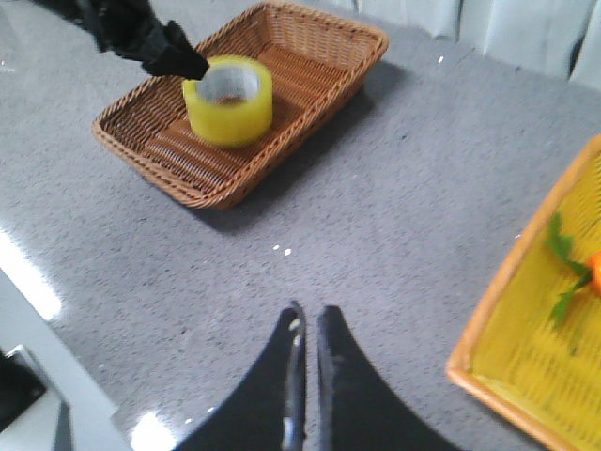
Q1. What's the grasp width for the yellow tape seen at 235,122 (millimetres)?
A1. 108 millimeters

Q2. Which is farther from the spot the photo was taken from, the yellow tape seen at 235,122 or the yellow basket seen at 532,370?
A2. The yellow tape

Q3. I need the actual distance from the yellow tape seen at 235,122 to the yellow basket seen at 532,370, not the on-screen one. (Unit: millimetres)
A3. 404 millimeters

